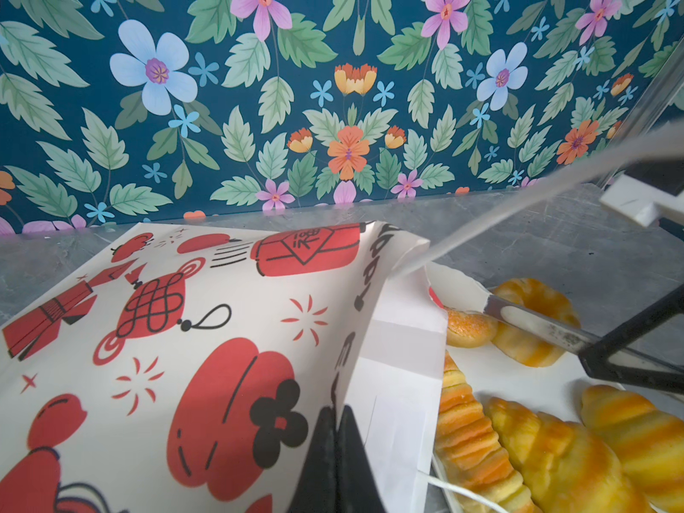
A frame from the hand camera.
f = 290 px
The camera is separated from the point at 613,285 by 0.412 meters.
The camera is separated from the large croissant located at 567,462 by 0.207 meters.
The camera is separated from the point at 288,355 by 0.122 meters.
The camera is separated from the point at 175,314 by 0.148 meters.
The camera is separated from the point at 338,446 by 0.071 meters.
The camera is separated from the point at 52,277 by 0.335 meters.
